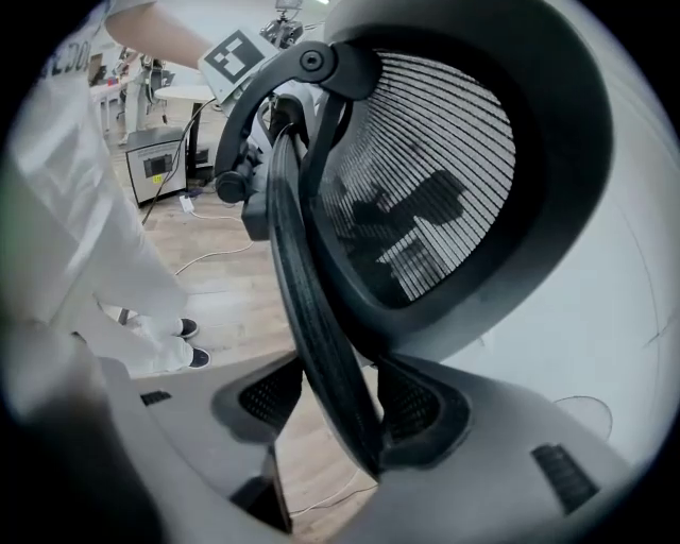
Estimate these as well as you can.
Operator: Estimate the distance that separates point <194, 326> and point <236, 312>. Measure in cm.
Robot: Just about 23 centimetres.
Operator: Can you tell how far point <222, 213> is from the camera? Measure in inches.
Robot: I'd estimate 39 inches.
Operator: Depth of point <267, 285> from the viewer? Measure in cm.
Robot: It's 94 centimetres away.
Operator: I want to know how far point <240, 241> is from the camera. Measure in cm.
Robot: 98 centimetres, roughly.
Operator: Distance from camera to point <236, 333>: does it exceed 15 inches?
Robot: Yes.
